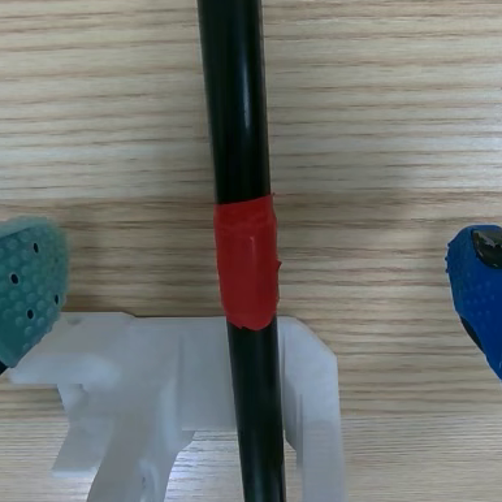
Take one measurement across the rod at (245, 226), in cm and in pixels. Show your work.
Actual size: about 1.2 cm
Endpoints: (215, 229), (274, 224)
Size in the image = sqrt((274 - 215)^2 + (229 - 224)^2) = 59 px
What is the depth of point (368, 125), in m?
0.13
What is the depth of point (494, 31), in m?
0.12
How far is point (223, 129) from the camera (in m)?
0.10
